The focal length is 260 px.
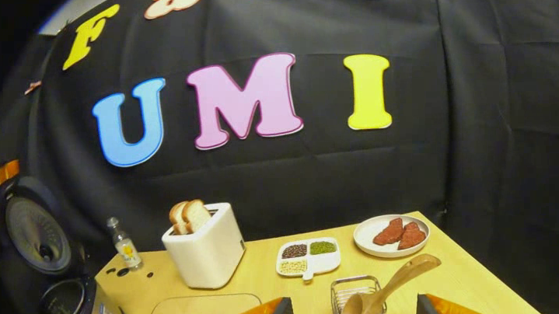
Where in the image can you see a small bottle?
[124,244]

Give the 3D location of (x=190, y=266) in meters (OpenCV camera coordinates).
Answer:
(-0.232, 0.278, 0.518)

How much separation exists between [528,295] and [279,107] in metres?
1.33

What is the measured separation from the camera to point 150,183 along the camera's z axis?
33.40 inches

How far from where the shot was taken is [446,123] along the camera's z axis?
2.896 feet

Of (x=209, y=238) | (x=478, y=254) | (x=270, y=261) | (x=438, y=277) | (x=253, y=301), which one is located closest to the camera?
(x=438, y=277)

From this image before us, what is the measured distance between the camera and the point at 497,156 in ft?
2.23

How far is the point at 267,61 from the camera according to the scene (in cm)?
83.0

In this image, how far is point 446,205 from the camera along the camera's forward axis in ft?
3.02

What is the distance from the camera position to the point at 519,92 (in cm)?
55.7

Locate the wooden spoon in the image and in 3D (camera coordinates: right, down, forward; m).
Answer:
(393, 285), at (0.131, 0.179, 0.243)

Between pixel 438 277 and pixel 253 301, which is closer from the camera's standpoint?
pixel 438 277

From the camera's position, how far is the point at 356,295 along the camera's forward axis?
309 millimetres

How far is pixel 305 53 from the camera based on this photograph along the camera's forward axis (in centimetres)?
83.7

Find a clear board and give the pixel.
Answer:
(194, 312)

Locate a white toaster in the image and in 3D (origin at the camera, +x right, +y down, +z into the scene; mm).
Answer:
(206,246), at (-179, 219, 520)

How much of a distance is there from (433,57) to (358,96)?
1.450 ft

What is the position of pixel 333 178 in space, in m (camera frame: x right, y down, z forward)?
(0.191, 0.086, 0.874)

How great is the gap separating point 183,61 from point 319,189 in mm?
757

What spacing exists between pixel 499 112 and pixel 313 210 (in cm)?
84.2
